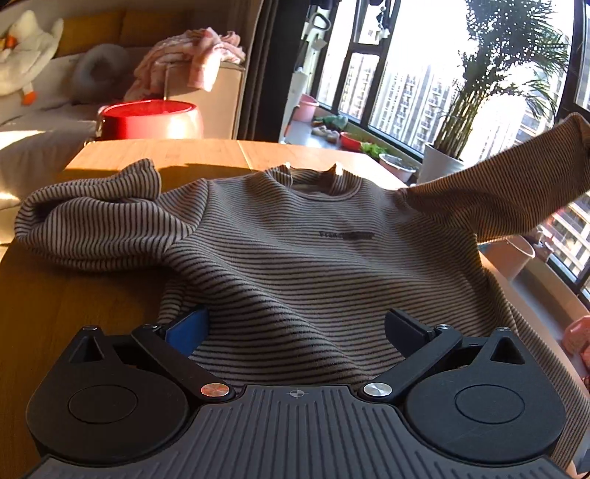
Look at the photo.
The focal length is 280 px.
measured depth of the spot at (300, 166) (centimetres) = 40.2
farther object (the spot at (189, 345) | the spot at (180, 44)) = spot at (180, 44)
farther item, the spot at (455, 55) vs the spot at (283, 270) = spot at (455, 55)
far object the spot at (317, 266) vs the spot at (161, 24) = spot at (161, 24)
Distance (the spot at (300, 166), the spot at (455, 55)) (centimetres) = 236.8
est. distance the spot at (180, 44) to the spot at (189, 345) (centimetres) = 86.4
